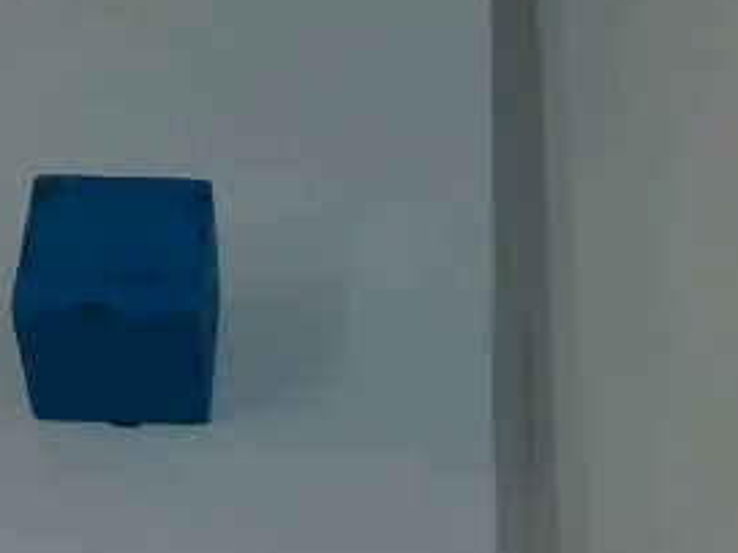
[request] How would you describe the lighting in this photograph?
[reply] The lighting is dim, and the scene appears rather dark.
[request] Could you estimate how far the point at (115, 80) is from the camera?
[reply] About 56 cm.
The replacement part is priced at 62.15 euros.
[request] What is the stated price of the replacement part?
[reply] The stated price of the replacement part is 62.15 euros.
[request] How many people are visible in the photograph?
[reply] No people are visible.
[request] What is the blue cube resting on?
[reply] A plain, pale grey surface
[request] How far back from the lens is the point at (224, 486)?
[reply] About 45 cm.
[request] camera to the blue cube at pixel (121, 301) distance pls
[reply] About 42 cm.
